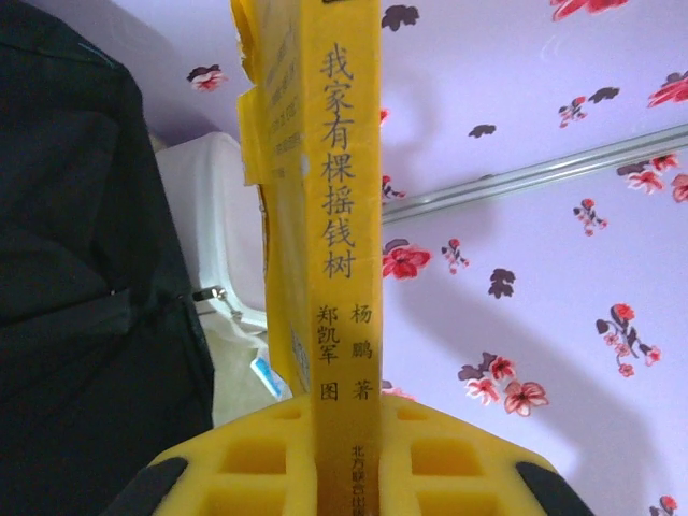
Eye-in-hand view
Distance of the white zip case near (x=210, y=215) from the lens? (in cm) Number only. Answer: 45.5
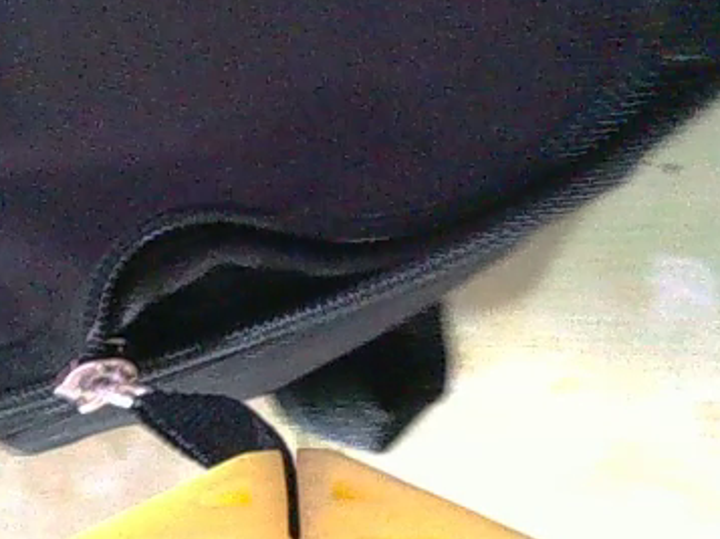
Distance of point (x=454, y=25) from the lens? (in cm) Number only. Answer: 15.5
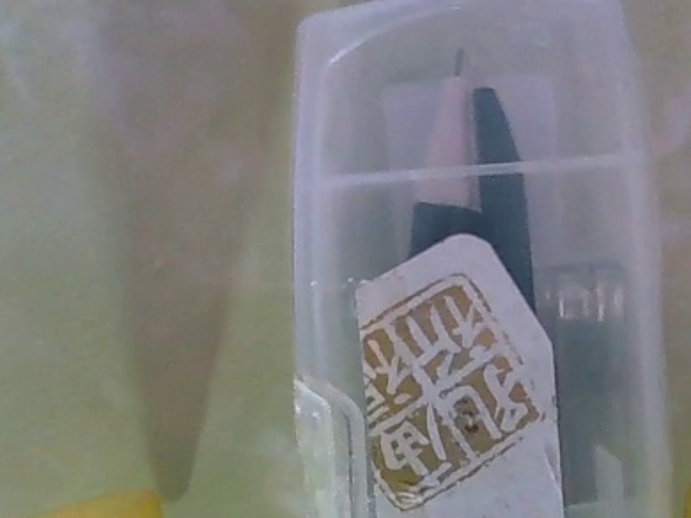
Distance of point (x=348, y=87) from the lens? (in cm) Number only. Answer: 9.1
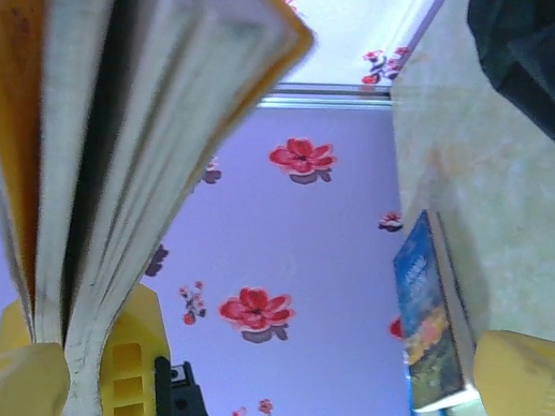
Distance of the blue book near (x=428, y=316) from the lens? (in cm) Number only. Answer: 50.6
